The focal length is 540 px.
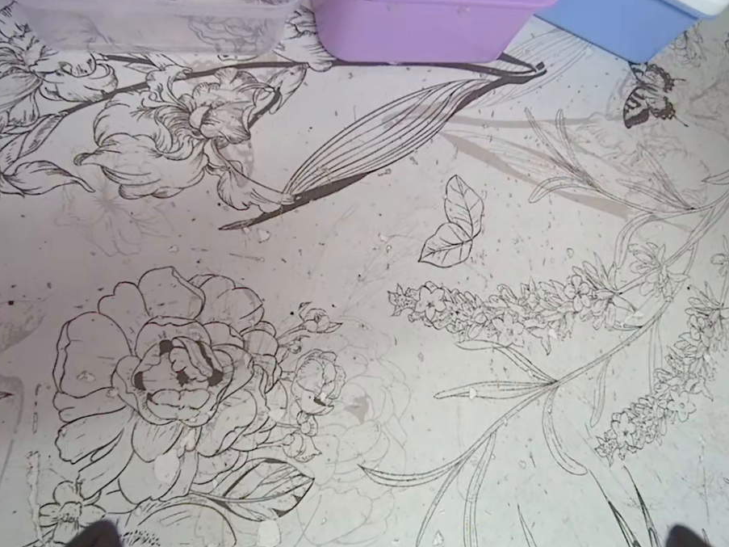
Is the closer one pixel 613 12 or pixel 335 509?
pixel 335 509

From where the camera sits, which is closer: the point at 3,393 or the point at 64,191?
the point at 3,393

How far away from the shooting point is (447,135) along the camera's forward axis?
36.8 cm

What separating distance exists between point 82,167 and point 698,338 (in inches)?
16.12

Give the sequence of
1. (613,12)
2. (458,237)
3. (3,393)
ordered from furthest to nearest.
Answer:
(613,12), (458,237), (3,393)

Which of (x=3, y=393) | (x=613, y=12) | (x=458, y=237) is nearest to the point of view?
(x=3, y=393)

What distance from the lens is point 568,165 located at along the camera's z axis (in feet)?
1.28

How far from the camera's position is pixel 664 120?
0.43m

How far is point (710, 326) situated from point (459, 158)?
0.22 meters

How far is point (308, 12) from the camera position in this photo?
367 millimetres

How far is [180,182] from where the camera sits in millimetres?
311

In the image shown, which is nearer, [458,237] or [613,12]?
[458,237]

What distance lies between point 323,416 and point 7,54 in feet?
0.83

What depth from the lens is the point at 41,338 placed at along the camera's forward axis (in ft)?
0.89

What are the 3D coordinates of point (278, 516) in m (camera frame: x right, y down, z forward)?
(-0.041, 0.111, 0.276)

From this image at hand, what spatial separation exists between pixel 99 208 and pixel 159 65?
0.09 meters

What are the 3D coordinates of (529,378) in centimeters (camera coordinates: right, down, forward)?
(10.3, 6.0, 33.3)

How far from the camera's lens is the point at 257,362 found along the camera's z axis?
0.29 m

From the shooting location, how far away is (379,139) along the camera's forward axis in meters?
0.35

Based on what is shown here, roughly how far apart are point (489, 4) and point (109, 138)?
23.2 cm

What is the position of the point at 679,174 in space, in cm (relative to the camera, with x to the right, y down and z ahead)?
(25.3, -7.5, 41.8)

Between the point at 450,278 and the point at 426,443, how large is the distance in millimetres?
93

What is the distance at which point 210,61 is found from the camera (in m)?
0.34
